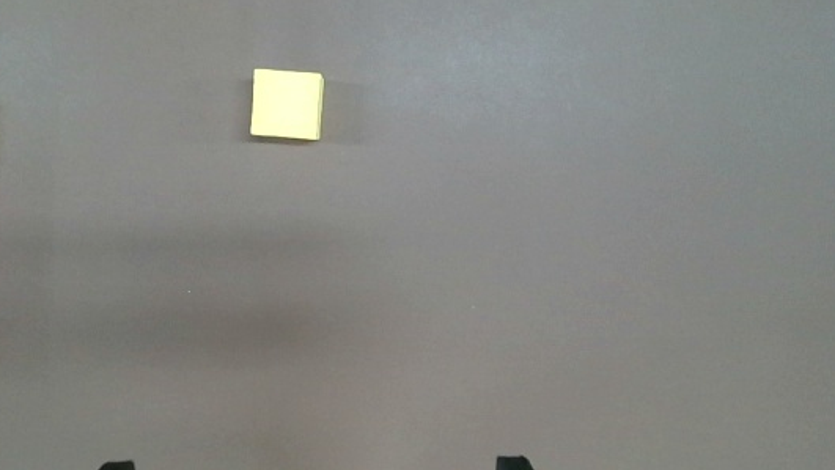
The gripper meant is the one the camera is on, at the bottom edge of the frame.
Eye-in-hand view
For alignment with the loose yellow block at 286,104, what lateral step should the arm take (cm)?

left 5.0 centimeters

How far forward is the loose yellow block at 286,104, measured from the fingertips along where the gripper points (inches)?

16.4 inches

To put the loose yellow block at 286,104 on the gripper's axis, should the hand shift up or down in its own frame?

up

